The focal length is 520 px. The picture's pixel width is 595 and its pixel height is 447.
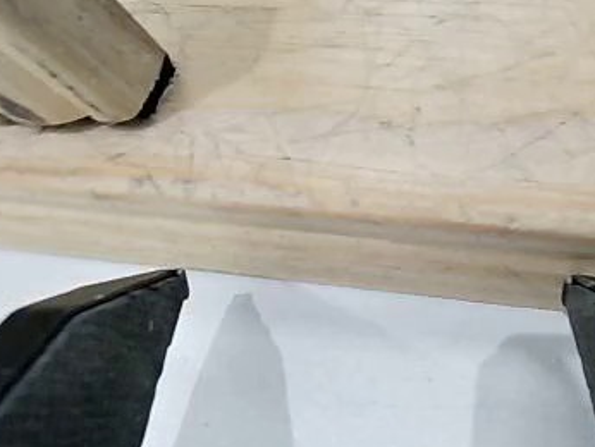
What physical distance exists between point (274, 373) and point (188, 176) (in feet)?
0.152

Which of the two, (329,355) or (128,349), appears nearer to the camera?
(128,349)

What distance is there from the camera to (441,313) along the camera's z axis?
0.379 feet

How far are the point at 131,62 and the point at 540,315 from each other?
0.103m

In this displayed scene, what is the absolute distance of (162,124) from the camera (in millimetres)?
121

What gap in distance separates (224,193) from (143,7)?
6.7 centimetres

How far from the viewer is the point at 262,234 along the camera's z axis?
0.374 feet

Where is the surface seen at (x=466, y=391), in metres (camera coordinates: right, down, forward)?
(0.036, 0.036, 0.105)

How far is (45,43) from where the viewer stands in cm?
10.5

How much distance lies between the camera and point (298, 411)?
0.111 meters

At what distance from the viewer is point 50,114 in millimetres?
122

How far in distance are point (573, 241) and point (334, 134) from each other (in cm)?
5.2

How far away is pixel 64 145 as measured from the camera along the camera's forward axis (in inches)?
4.90

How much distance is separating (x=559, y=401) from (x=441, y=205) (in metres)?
0.049

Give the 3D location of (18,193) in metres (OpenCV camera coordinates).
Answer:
(-0.059, -0.006, 0.125)

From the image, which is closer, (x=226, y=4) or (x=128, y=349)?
(x=128, y=349)

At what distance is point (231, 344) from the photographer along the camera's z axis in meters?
0.124

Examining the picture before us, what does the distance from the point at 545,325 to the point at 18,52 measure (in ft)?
0.383

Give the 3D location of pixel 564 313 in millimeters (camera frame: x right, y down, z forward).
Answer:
(60, 20, 109)

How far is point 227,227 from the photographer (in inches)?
4.51

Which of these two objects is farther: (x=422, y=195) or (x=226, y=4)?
(x=226, y=4)
